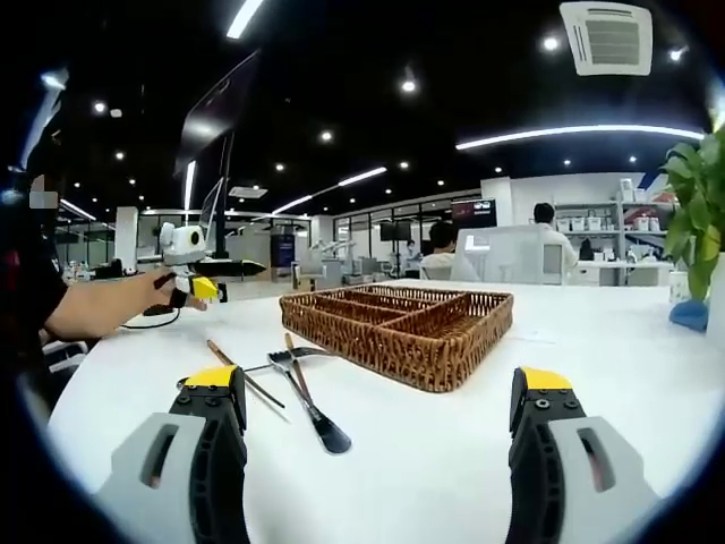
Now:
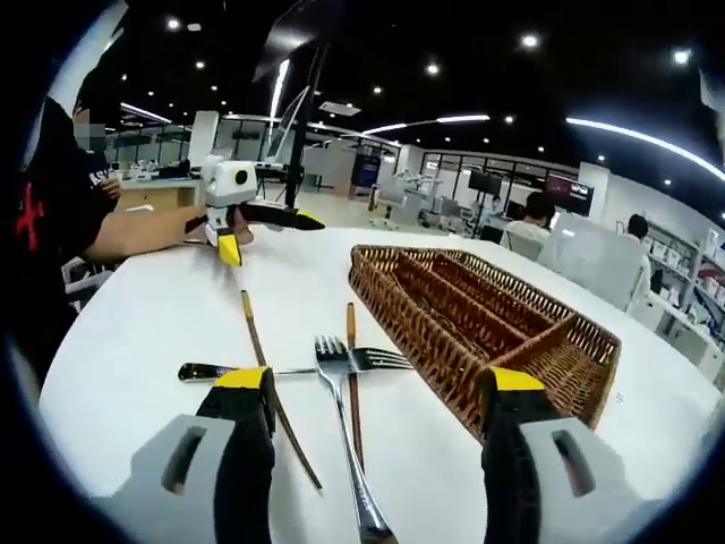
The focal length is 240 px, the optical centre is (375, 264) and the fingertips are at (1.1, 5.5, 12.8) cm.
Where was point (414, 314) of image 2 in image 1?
[326, 318]
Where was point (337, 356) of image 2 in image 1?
[283, 355]
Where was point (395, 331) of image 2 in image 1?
[320, 339]
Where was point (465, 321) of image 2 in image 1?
[370, 320]
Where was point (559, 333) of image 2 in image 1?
[452, 309]
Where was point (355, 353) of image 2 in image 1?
[294, 352]
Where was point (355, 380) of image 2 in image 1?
[297, 365]
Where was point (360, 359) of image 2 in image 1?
[299, 354]
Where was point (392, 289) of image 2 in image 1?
[313, 312]
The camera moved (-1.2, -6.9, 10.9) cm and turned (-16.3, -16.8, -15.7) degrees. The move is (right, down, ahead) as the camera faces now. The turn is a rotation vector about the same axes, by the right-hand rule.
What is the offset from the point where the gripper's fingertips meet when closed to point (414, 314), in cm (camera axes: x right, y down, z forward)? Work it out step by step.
Same point in image 1: (326, 318)
Lens distortion: small
With the camera's turn undone = (326, 318) rotated by (16.3, 16.8, 15.7) degrees = (394, 244)
Parallax in y = 244 - 314 = -70 px
Pixels from centre = 244 - 264 = -20 px
Depth = (focal length · move down - pixels from centre · move ahead) / parallax = (240 · (-6.9) - (-20) · 10.9) / (-70) = (-1656 - (-218)) / (-70) = -1438 / (-70) = 20.5 cm
Right of the camera = (x - centre x) · depth / focal length = (414 - 375) · 20.5 / 240 = 3.3 cm
Down from the camera = (y - centre y) · depth / focal length = (314 - 264) · 20.5 / 240 = 4.3 cm
From the fingertips = (right, down, depth) - fingertips = (3.3, 4.3, 20.5) - (1.1, 5.5, 12.8) = (2.2, -1.2, 7.7) cm
Is that point where the fingertips would close? no
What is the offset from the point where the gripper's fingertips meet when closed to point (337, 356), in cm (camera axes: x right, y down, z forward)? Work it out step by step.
Same point in image 1: (283, 355)
Lens distortion: small
With the camera's turn undone = (283, 355) rotated by (16.3, 16.8, 15.7) degrees = (350, 264)
Parallax in y = 264 - 356 = -92 px
Pixels from centre = 264 - 264 = 0 px
Depth = (focal length · move down - pixels from centre · move ahead) / parallax = (240 · (-6.9) - 0 · 10.9) / (-92) = (-1656 - 0) / (-92) = -1656 / (-92) = 18.0 cm
Right of the camera ≈ -3.1 cm
Down from the camera ≈ 7.4 cm
From the fingertips = (right, down, depth) - fingertips = (-3.1, 7.4, 18.0) - (1.1, 5.5, 12.8) = (-4.2, 1.9, 5.2) cm
Is that point where the fingertips would close? no
